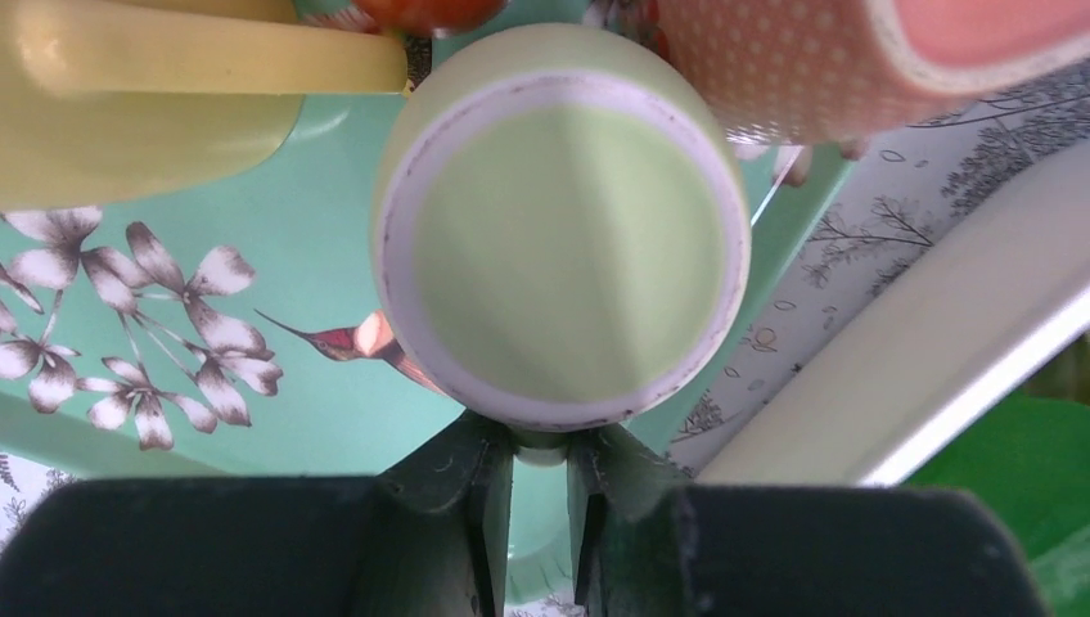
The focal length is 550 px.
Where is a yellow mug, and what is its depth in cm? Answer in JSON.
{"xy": [153, 86], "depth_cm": 9.4}
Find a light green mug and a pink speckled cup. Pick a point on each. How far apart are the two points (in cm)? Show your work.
Light green mug: pixel (562, 212), depth: about 7.9 cm
Pink speckled cup: pixel (811, 71), depth: about 9.2 cm
Gap in the image plane: about 5.0 cm
Depth gap = 9.2 - 7.9 = 1.3 cm
Straight-line distance = sqrt(gap in the image plane^2 + depth gap^2) = sqrt(5.0^2 + 1.3^2) = 5.2 cm
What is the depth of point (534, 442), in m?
0.110
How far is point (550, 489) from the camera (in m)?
0.238
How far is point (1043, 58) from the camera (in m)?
0.080
